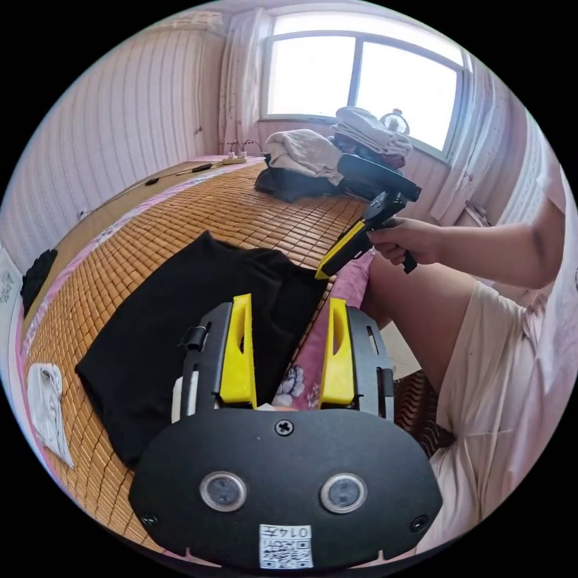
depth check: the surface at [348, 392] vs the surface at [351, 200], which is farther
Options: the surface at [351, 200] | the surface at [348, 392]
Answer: the surface at [351, 200]
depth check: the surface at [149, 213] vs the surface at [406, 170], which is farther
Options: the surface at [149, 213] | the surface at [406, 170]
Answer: the surface at [406, 170]
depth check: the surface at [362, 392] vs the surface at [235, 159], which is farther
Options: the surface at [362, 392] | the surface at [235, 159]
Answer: the surface at [235, 159]
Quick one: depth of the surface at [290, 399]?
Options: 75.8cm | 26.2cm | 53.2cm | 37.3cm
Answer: 26.2cm
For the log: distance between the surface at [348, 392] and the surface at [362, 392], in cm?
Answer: 0.6cm
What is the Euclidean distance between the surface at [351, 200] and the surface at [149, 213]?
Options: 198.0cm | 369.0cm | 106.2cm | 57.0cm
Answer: 106.2cm
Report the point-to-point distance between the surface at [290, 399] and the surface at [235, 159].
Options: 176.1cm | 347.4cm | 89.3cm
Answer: 176.1cm
